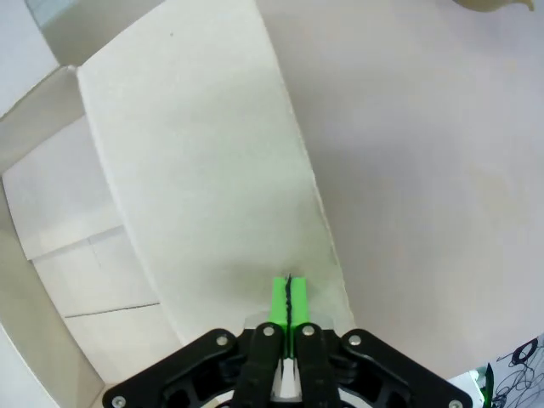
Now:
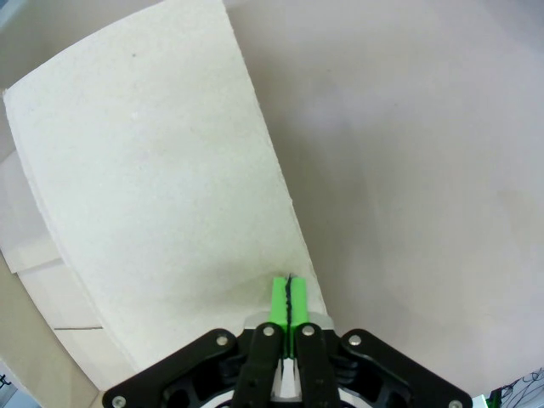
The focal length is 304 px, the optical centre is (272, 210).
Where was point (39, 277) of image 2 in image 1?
[57, 262]
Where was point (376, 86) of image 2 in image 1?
[365, 89]
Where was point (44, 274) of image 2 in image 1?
[63, 258]
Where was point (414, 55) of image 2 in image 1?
[393, 66]
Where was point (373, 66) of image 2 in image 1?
[363, 74]
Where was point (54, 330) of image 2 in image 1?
[65, 318]
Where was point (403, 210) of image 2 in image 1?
[389, 186]
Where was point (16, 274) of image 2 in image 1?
[31, 261]
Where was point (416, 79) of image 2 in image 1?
[396, 84]
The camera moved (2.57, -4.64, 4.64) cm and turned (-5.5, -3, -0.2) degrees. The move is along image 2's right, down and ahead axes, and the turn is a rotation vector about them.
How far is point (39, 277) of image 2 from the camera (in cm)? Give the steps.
Match in image 1: (57, 262)
Lens distortion: too large to triangulate
Estimated depth: about 28.0 cm
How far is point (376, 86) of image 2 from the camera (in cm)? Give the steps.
Match in image 1: (365, 89)
Lens distortion: too large to triangulate
Estimated depth: about 18.1 cm
